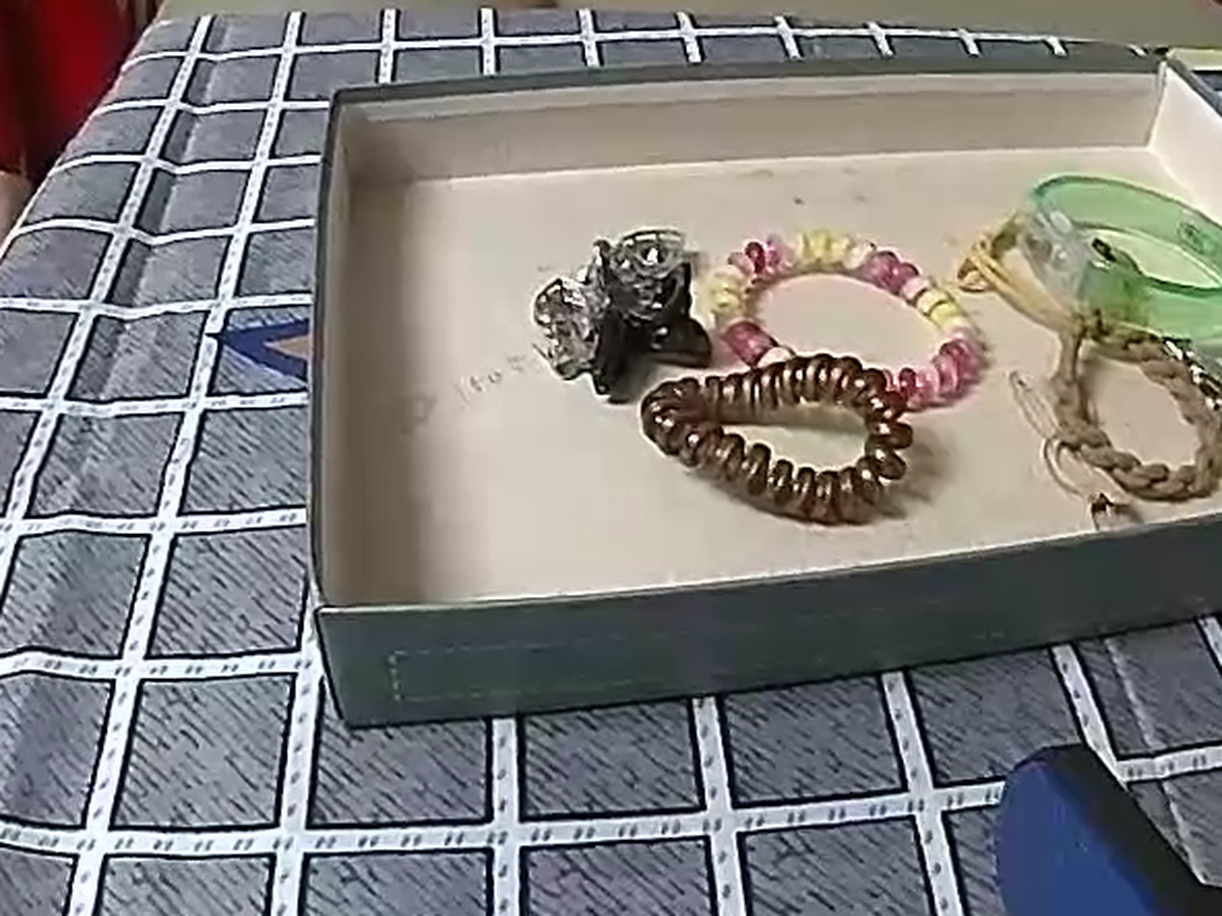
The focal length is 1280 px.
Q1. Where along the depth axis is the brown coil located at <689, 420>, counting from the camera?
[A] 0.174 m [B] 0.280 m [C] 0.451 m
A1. B

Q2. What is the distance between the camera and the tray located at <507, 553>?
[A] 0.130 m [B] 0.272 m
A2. B

